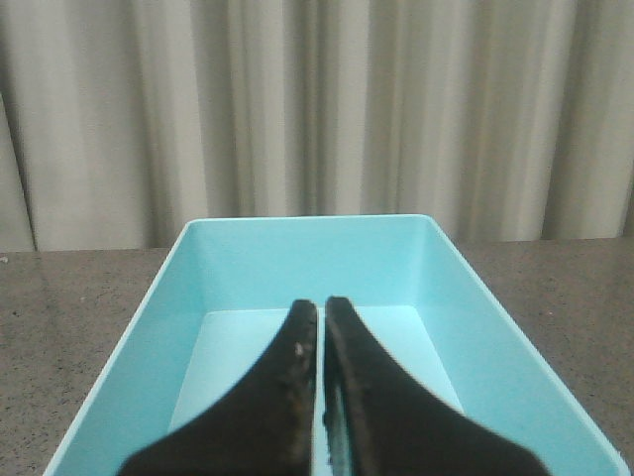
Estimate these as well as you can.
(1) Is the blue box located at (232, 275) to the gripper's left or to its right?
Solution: Left
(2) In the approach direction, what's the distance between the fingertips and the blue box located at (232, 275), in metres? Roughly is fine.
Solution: Approximately 0.34 metres
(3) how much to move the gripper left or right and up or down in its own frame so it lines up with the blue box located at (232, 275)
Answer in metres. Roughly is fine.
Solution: 0.08 metres left / 0.15 metres down
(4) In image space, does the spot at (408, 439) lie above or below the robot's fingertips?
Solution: Below
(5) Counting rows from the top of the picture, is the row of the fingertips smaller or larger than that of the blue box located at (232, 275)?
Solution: Larger
